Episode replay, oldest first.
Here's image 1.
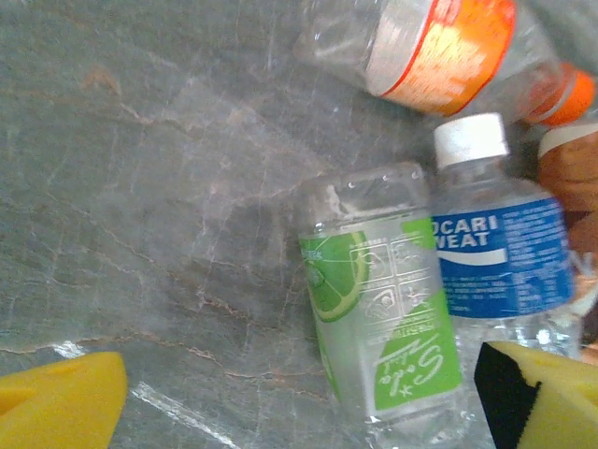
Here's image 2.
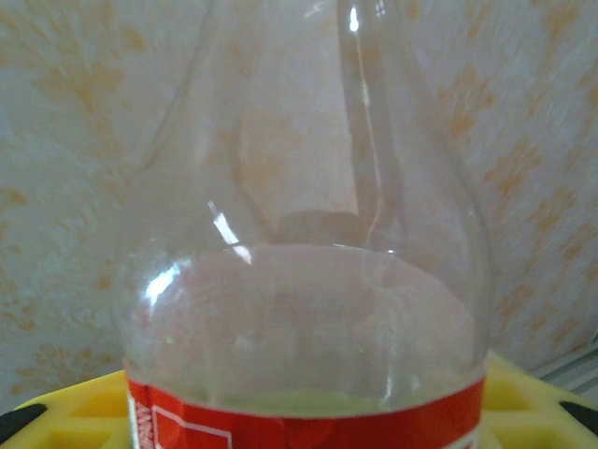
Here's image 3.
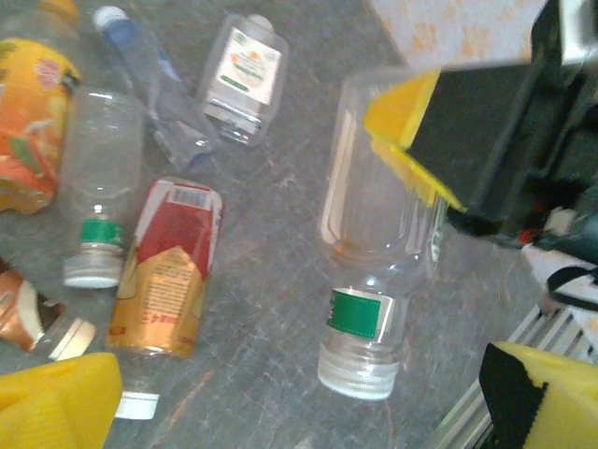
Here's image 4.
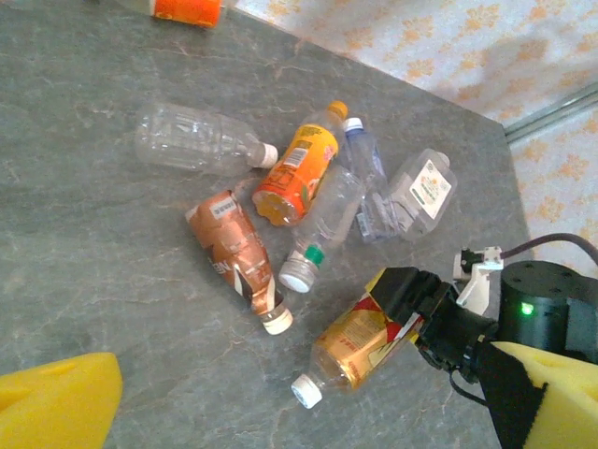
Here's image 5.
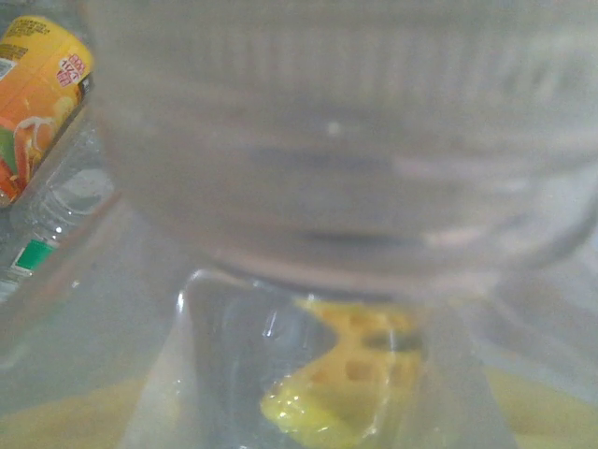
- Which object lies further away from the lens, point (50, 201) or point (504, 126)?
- point (50, 201)
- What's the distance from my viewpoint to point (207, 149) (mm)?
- approx. 208 mm
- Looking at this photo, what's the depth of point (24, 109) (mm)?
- approx. 233 mm
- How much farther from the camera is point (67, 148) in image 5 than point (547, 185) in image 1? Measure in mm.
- 63 mm
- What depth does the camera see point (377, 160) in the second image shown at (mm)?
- approx. 238 mm
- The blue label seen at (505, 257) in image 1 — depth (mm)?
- approx. 151 mm
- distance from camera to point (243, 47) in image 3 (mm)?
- approx. 412 mm
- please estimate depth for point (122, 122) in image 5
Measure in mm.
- approx. 213 mm
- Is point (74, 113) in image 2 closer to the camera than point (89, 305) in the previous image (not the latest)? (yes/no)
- yes
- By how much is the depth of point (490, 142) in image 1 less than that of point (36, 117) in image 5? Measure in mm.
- 73 mm
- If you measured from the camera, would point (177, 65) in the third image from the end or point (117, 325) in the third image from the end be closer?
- point (117, 325) in the third image from the end
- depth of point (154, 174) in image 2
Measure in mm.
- approx. 178 mm
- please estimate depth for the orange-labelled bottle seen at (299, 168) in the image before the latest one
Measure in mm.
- approx. 431 mm
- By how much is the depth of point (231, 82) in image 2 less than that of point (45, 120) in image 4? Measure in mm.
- 193 mm
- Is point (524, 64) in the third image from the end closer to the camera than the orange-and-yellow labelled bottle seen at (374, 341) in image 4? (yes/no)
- yes
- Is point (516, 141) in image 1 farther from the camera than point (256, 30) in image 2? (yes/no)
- yes
